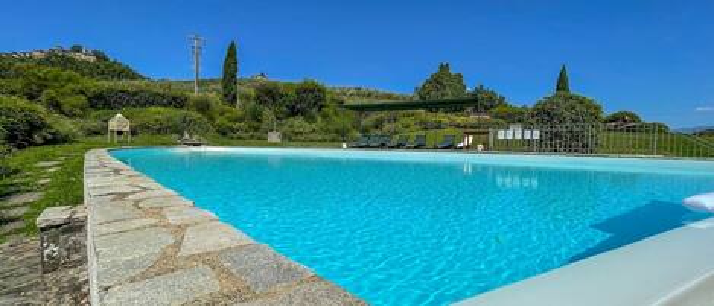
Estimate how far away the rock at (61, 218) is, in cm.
255.0
